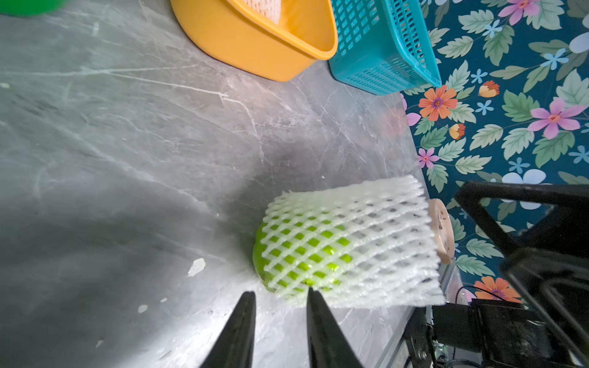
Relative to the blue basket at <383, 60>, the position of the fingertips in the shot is lower.
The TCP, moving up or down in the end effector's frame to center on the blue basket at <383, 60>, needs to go 10 centimetres up.
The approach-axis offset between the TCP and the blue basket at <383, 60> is 26 centimetres.
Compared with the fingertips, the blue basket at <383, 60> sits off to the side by 14 centimetres to the right.
